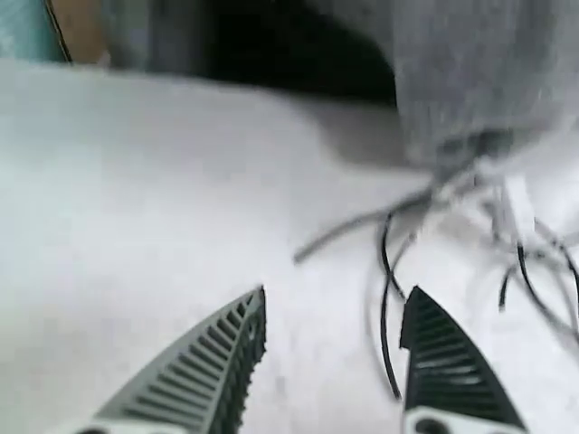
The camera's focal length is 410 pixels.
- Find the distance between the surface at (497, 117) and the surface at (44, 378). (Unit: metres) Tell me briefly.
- Just about 0.318 meters.
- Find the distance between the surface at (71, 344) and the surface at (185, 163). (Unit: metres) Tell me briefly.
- Just about 0.140 meters.
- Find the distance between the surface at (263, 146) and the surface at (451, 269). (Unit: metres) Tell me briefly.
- Just about 0.165 meters.
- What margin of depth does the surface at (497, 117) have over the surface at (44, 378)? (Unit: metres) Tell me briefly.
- by 0.052 meters
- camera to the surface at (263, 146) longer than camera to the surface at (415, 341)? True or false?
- true
